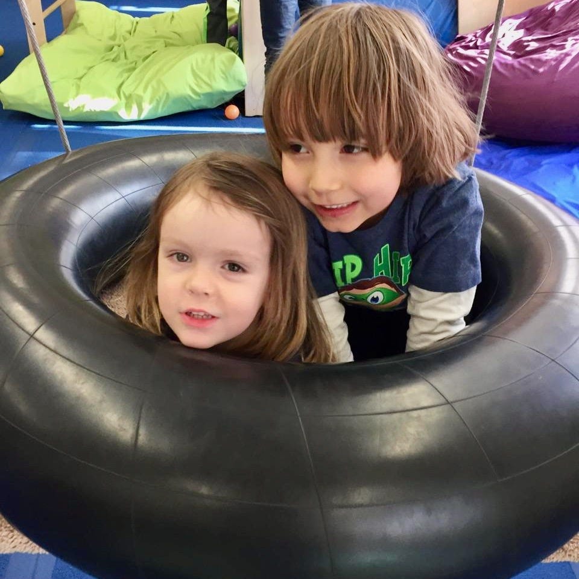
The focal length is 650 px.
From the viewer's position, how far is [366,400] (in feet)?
2.20

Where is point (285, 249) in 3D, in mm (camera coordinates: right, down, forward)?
(-5, -54, 875)

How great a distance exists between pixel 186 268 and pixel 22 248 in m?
0.26

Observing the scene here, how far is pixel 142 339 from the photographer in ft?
2.46

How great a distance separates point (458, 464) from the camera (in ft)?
2.08

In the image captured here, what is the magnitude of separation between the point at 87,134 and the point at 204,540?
2.00m

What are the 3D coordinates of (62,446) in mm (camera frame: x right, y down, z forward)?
(-227, 157, 651)

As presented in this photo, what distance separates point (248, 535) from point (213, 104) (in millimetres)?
2158

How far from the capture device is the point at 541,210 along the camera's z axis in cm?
115

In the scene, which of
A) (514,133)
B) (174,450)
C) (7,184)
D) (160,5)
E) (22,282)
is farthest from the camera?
(160,5)

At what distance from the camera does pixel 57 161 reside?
1.21m

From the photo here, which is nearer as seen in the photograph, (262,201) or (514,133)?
(262,201)

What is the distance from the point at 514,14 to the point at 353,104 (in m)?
2.73

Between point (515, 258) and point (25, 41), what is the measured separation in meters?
2.98

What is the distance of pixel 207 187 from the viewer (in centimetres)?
81

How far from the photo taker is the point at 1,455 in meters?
0.69

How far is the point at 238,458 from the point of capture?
0.62 meters

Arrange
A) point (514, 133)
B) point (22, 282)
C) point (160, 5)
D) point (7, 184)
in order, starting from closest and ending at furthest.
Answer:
point (22, 282) → point (7, 184) → point (514, 133) → point (160, 5)

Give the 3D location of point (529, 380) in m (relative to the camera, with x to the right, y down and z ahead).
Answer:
(0.26, 0.10, 0.72)

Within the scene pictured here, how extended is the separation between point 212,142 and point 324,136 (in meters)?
0.62

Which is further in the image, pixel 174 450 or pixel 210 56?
pixel 210 56

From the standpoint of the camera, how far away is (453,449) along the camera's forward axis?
639 mm

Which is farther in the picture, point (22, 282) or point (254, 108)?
point (254, 108)
